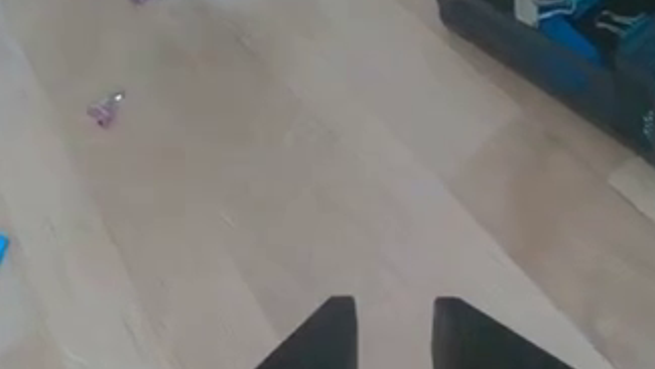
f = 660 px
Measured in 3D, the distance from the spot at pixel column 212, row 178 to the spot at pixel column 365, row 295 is 10.5 cm.
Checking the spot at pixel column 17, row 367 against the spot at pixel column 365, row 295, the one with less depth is the spot at pixel column 365, row 295.
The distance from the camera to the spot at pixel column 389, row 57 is 31.6 cm.
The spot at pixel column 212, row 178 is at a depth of 32.1 cm.
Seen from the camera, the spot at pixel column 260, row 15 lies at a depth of 36.6 cm.
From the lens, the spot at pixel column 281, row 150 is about 31.4 cm away.
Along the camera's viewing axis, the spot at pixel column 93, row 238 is 33.2 cm out.
